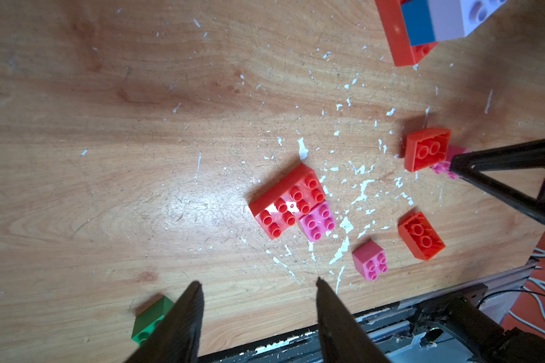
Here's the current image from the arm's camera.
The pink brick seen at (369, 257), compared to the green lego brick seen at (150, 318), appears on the right side in the image.
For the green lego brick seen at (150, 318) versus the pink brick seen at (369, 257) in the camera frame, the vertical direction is down.
